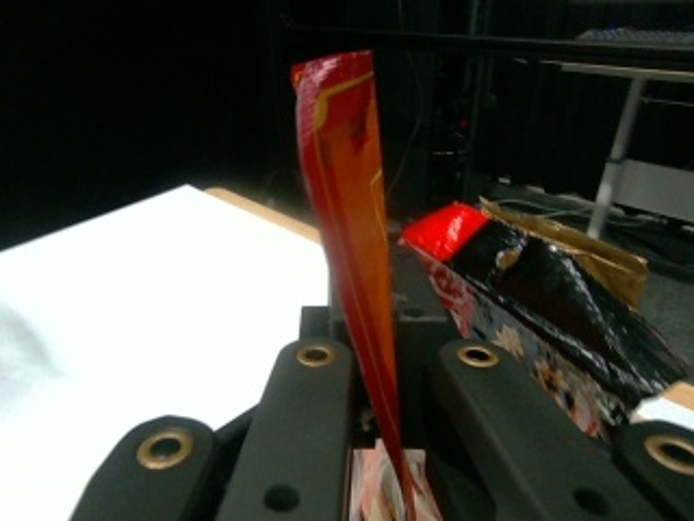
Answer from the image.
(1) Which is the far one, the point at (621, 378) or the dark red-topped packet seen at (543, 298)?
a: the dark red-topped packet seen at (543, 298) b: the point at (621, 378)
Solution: a
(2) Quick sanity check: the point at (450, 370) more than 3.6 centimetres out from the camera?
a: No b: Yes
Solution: b
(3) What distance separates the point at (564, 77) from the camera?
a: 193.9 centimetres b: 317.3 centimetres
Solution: a
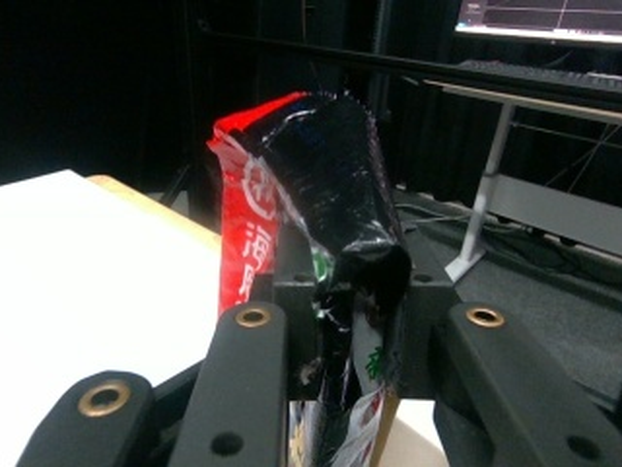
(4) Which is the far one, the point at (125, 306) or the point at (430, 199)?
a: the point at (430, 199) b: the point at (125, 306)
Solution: a
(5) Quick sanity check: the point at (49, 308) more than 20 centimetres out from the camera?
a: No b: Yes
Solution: b
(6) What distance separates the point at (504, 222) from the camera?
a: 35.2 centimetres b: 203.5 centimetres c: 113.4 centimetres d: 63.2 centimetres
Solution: b
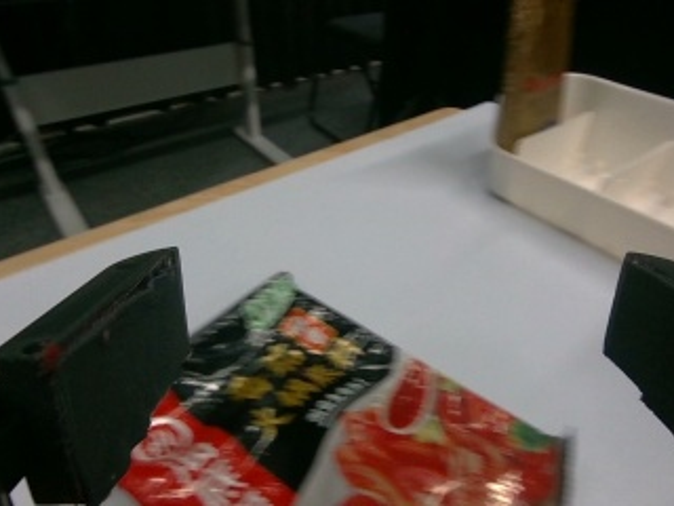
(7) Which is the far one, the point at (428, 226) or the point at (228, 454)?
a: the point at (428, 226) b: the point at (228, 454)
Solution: a
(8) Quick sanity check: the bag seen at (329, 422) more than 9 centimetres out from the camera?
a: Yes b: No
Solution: a
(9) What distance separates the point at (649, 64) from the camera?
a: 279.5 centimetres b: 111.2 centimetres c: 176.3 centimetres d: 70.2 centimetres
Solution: d
